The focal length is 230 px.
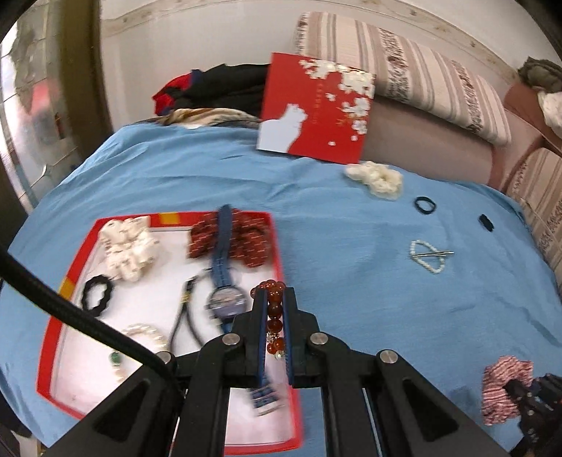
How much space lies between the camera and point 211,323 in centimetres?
19.7

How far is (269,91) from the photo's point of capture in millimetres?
419

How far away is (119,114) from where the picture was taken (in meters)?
0.782

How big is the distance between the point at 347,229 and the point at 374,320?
139 millimetres

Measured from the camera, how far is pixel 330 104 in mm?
426

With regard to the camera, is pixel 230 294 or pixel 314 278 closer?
pixel 230 294

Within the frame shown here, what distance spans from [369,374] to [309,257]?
22.0 centimetres

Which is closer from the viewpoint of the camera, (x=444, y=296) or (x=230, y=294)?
(x=230, y=294)

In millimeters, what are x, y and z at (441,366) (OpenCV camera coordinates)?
(189, 158, 173)

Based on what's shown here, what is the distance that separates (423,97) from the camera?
1.358 feet

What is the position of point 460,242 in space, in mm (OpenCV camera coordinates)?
(340, 23, 325)

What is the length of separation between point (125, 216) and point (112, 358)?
0.632 ft

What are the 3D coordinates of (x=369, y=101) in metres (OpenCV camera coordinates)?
(0.199, -0.285, 0.416)

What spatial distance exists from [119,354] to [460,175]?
34.28 inches

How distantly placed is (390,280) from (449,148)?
0.533 metres

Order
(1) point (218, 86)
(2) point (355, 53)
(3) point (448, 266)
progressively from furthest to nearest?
1. (1) point (218, 86)
2. (2) point (355, 53)
3. (3) point (448, 266)

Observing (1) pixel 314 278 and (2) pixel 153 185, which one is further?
(2) pixel 153 185

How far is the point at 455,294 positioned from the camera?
9.77 inches

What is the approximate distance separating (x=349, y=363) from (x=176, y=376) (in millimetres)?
60

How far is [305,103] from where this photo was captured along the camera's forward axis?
0.428 m

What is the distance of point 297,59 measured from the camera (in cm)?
38.2

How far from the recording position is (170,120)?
0.543m

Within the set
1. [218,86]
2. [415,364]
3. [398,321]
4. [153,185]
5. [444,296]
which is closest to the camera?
[415,364]
